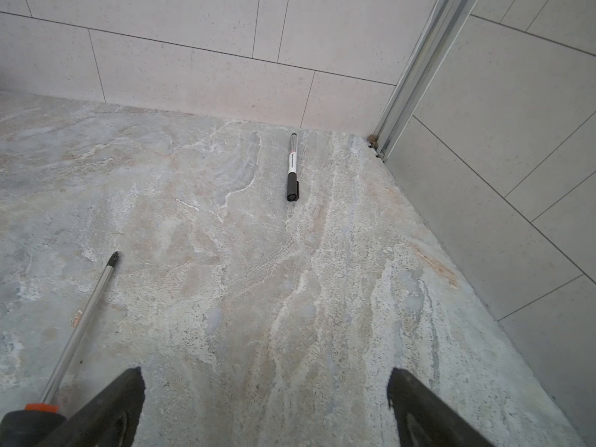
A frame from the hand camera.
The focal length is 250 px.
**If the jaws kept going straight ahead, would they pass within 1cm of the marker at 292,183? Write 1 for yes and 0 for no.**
0

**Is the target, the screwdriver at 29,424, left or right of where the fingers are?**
Relative to my fingers, the screwdriver at 29,424 is on my left.

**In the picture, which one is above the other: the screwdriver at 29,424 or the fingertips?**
In the picture, the fingertips are above the screwdriver at 29,424.

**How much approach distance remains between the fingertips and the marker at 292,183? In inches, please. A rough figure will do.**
The marker at 292,183 lies ahead of the gripper tips, along the gripper axis, by 9in.

